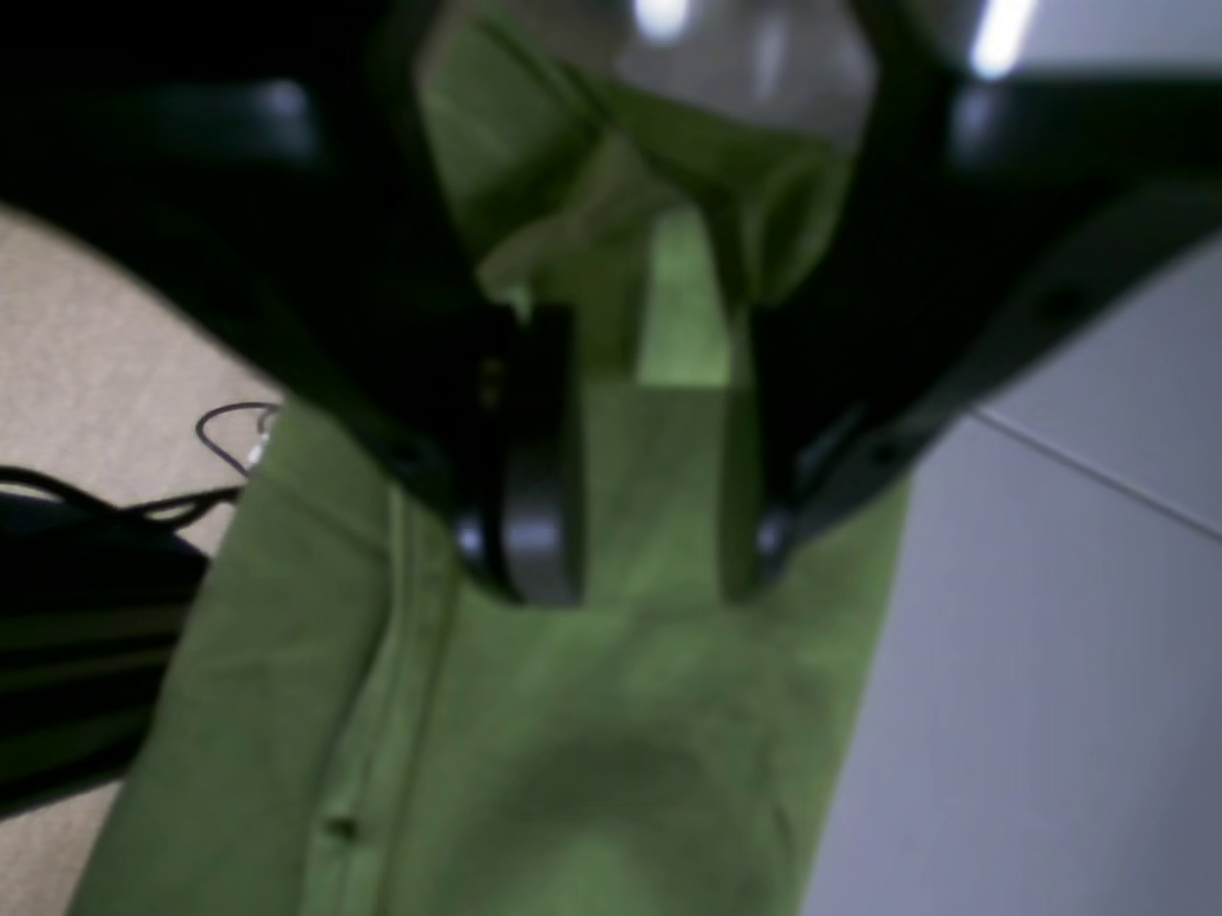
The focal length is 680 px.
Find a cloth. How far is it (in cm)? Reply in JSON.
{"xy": [473, 794], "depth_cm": 15.3}
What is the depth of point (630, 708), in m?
0.153
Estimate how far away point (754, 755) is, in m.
0.151
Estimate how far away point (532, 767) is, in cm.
15.2
